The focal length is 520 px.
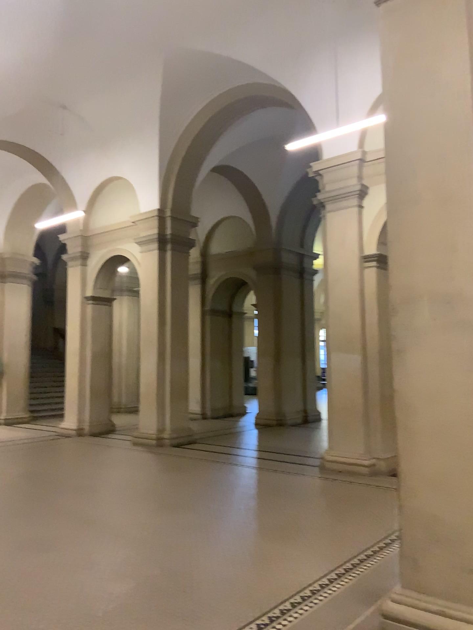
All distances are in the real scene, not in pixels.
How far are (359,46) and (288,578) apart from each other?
3.76 metres

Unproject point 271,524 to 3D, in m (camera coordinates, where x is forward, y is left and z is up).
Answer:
(4.99, -0.34, -2.06)

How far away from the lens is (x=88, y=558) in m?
4.24

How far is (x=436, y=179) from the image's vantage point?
310 cm

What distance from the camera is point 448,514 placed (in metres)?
2.92

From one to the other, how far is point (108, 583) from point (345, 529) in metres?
2.19

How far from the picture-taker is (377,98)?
3.38 metres

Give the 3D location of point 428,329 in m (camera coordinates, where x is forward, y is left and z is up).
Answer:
(3.08, -1.13, -0.13)

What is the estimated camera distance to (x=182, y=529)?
4875 mm

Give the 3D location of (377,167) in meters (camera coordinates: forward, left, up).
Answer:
(3.34, -0.90, 0.90)

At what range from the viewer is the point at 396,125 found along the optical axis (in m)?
3.28

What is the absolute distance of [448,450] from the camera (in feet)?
9.66

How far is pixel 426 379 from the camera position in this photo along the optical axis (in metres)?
3.06

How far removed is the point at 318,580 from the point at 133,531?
72.5 inches

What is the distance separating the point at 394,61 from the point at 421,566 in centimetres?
306

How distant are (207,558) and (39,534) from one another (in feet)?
5.44

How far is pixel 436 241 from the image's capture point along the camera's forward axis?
308 cm
